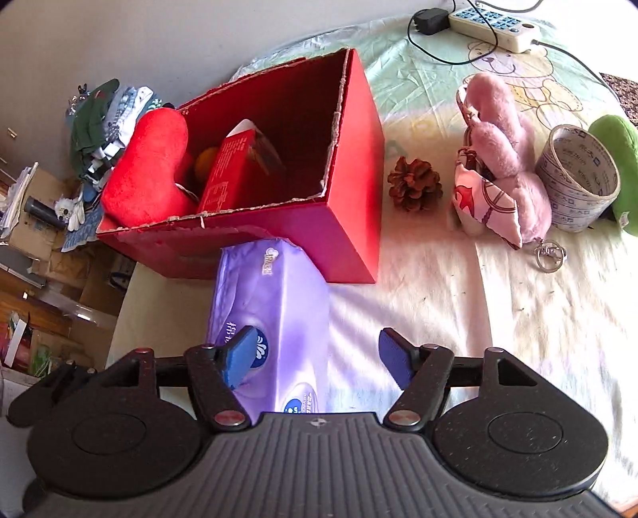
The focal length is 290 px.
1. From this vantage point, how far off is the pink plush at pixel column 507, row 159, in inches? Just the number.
7.2
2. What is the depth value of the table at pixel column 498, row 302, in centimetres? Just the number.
20.5
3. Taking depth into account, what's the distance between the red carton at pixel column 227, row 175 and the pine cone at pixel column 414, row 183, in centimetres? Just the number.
17.4
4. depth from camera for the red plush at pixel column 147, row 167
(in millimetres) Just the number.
269
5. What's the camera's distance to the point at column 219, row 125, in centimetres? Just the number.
33.2
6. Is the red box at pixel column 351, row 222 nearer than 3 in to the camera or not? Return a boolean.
false
